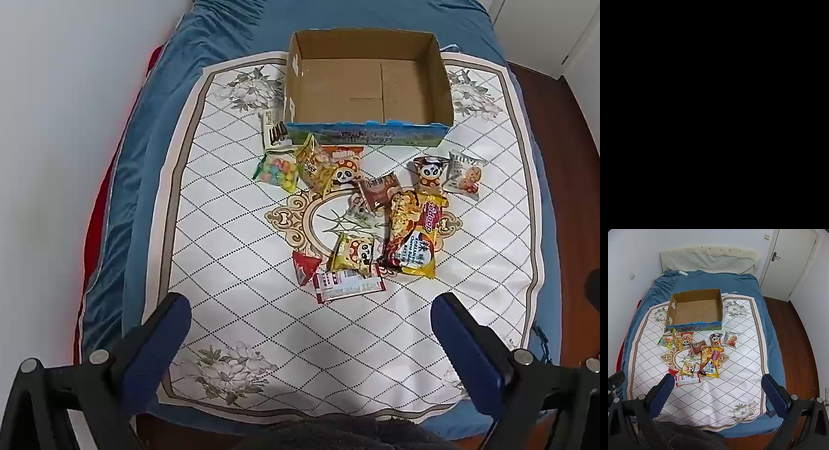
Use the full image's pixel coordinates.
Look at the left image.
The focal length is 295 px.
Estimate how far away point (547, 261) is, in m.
0.649
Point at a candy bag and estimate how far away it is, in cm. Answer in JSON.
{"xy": [276, 171], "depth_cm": 59.1}
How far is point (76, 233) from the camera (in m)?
0.659
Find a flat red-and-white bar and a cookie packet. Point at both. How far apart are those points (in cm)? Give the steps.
Flat red-and-white bar: pixel (348, 285), depth ≈ 52.5 cm
Cookie packet: pixel (464, 175), depth ≈ 55.2 cm
Gap in the image plane ≈ 32.7 cm
Depth gap = 55.2 − 52.5 = 2.7 cm
Distance = √(gap in the image plane² + depth gap²) = √(32.7² + 2.7²) = 32.8 cm
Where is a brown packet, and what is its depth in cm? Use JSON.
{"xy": [380, 187], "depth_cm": 58.2}
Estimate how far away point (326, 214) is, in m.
0.574
